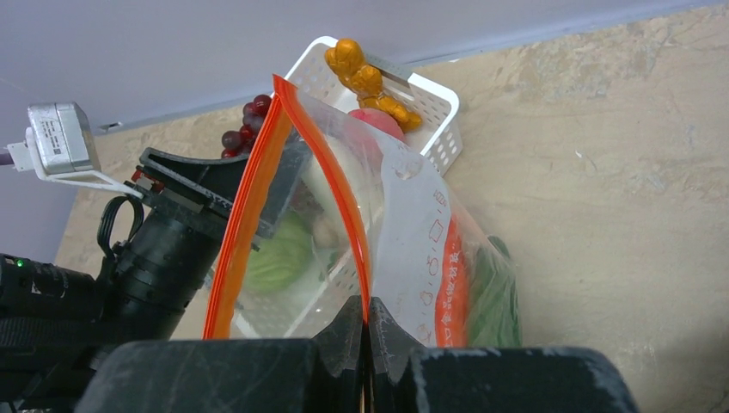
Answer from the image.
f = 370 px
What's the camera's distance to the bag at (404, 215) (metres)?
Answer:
About 0.161 metres.
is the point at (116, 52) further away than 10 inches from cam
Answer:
Yes.
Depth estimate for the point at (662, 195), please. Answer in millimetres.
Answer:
About 323 millimetres.
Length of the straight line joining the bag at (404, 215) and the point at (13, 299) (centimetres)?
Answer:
My estimate is 19.2 centimetres.
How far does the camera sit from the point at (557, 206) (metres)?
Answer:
The depth is 0.354 metres.
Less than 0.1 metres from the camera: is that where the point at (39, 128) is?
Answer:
No.
